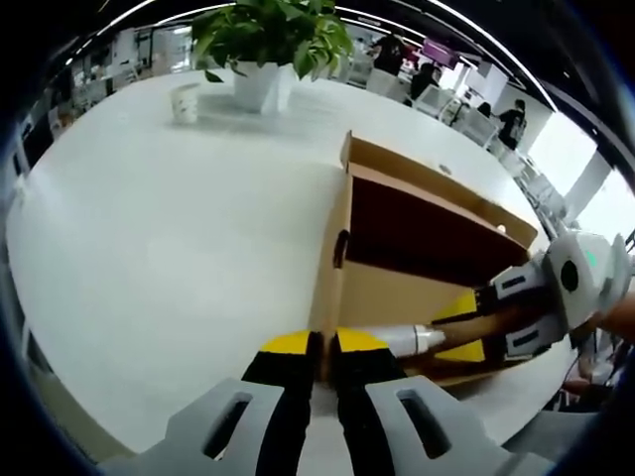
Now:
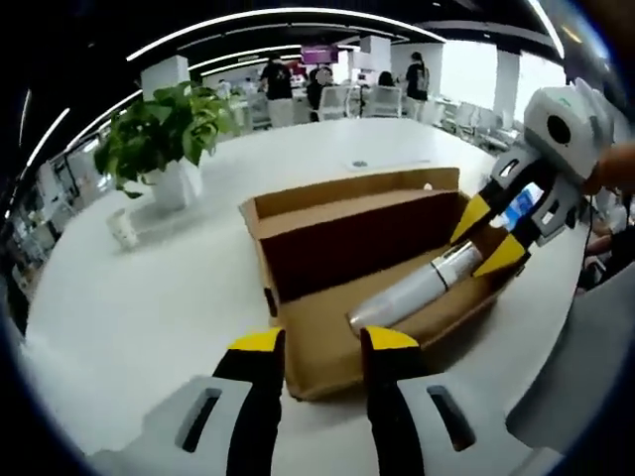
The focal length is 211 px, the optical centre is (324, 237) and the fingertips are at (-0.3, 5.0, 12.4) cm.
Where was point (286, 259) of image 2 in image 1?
[366, 209]
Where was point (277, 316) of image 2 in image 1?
[341, 268]
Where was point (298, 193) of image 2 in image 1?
[392, 157]
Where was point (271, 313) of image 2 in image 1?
[333, 262]
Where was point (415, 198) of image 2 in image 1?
[489, 228]
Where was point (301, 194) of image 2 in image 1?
[394, 160]
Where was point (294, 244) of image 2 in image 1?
[378, 199]
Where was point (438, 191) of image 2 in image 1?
[509, 237]
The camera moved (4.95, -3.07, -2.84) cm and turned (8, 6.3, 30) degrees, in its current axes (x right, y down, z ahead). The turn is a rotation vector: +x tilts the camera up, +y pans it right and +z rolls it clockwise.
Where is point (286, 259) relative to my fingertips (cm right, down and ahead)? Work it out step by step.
In image 1: (366, 209)
Lens distortion: small
Corrected for the turn = (366, 209) rotated by (-8, -6.3, -30) degrees = (331, 227)
Disparity in x = 331 - 286 = 45 px
Pixels from centre = 331 - 324 = 7 px
Depth = (focal length * move right - pixels from centre * move ahead) / disparity = (211 * 4.95 - 7 * (-2.84)) / 45 = (1044.45 - (-19.88)) / 45 = 1064.33 / 45 = 23.7 cm
Right of the camera = (x - centre x) * depth / focal length = (286 - 324) * 23.7 / 211 = -4.3 cm
Down from the camera = (y - centre y) * depth / focal length = (259 - 237) * 23.7 / 211 = 2.5 cm
From the fingertips = (right, down, depth) - fingertips = (-4.3, 2.5, 23.7) - (-0.3, 5.0, 12.4) = (-4.0, -2.5, 11.3) cm
Between the fingers? no
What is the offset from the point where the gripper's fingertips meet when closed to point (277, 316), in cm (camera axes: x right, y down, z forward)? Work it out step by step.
In image 1: (341, 268)
Lens distortion: small
Corrected for the turn = (341, 268) rotated by (-8, -6.3, -30) degrees = (340, 290)
Disparity in x = 340 - 277 = 63 px
Pixels from centre = 340 - 324 = 16 px
Depth = (focal length * move right - pixels from centre * move ahead) / disparity = (211 * 4.95 - 16 * (-2.84)) / 63 = (1044.45 - (-45.44)) / 63 = 1089.89 / 63 = 17.3 cm
Right of the camera ≈ -4.1 cm
Down from the camera ≈ 7.0 cm
From the fingertips = (right, down, depth) - fingertips = (-4.1, 7.0, 17.3) - (-0.3, 5.0, 12.4) = (-3.8, 2.0, 4.9) cm
Between the fingers? no
